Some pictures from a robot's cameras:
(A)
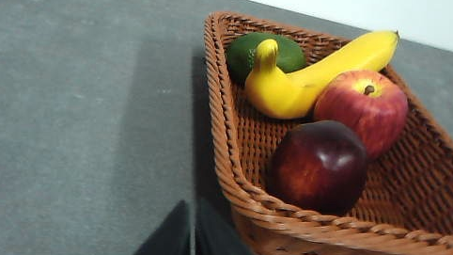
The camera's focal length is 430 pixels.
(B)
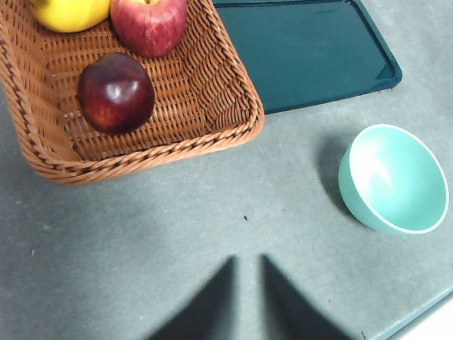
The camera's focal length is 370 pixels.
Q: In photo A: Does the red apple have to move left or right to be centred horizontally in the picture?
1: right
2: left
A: 2
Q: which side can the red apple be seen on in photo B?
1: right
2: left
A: 2
